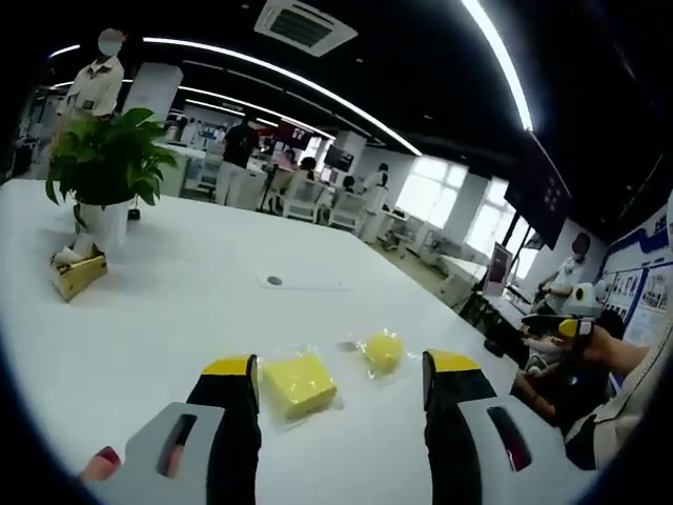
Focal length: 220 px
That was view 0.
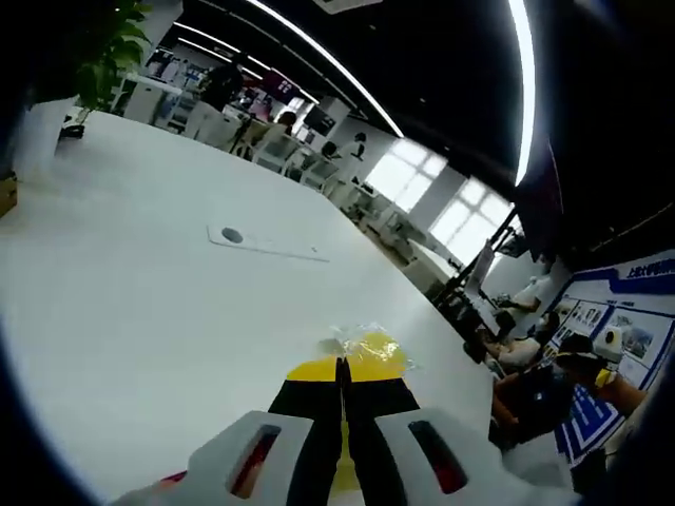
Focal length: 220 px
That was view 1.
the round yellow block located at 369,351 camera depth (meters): 0.28
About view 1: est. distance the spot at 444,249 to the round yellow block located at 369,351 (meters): 4.83
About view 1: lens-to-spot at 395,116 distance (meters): 4.57
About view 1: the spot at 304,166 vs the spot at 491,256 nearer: spot at 491,256
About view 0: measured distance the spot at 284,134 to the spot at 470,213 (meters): 4.28
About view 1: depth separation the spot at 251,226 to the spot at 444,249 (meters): 4.13
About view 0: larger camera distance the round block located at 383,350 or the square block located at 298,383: round block
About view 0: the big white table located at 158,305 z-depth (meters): 0.29
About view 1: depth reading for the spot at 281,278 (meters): 0.36
